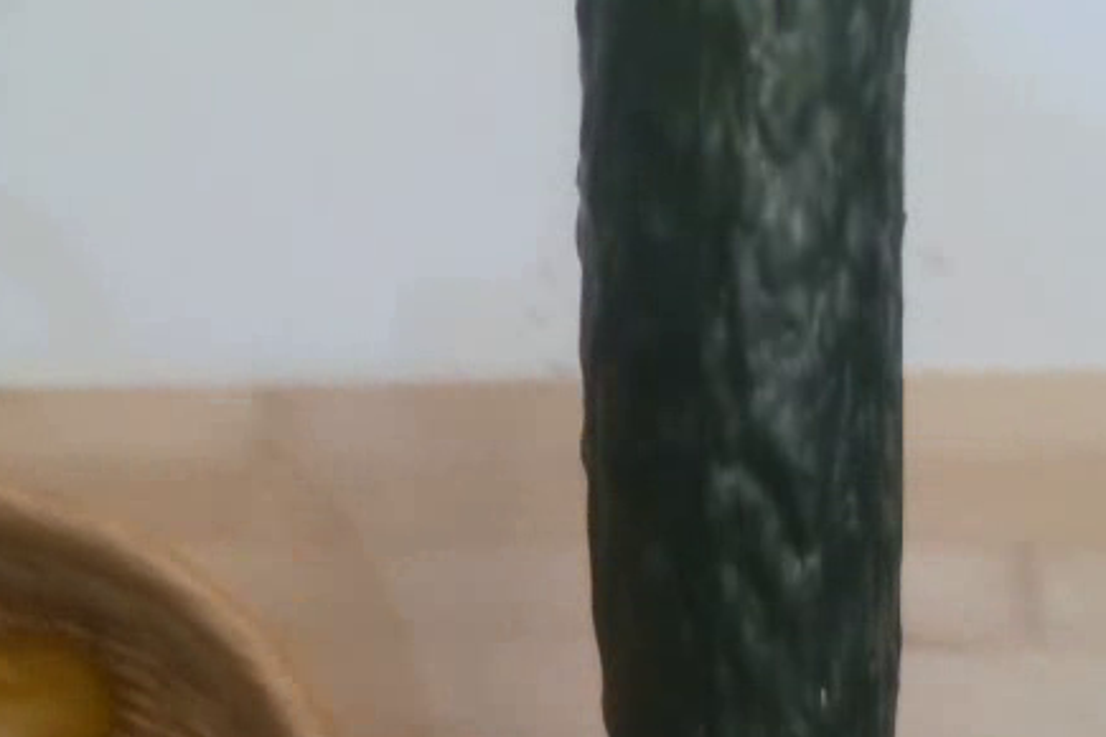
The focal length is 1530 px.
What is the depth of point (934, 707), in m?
0.352
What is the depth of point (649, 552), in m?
0.144
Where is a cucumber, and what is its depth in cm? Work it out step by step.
Pixel: (741, 130)
Endpoints: (591, 543), (898, 543)
Span in the image = 898 - 591 = 307 px
True span ≈ 2.9 cm
Distance = focal length × true span / span in the image = 1530 × 2.9 / 307 = 14.5 cm
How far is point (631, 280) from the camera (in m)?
0.141
